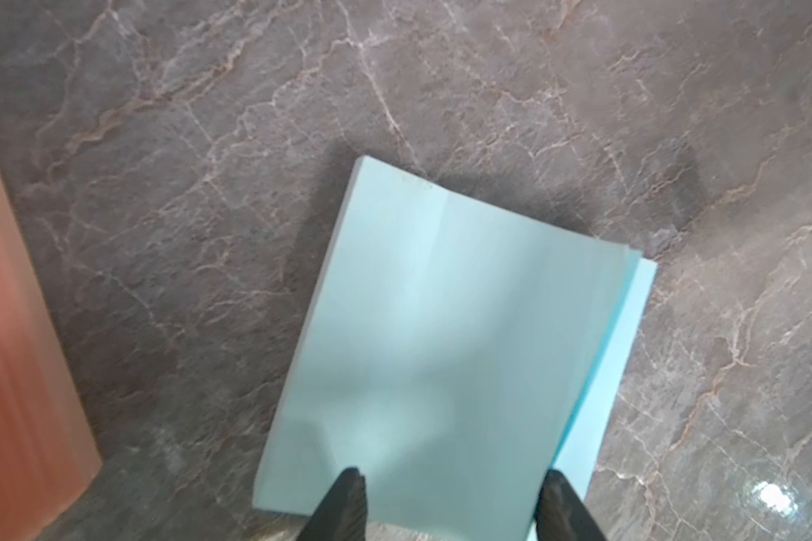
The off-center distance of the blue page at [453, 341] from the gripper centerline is 0.3cm right.
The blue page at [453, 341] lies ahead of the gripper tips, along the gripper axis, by 2.8cm.
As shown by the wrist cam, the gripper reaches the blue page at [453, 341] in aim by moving up.
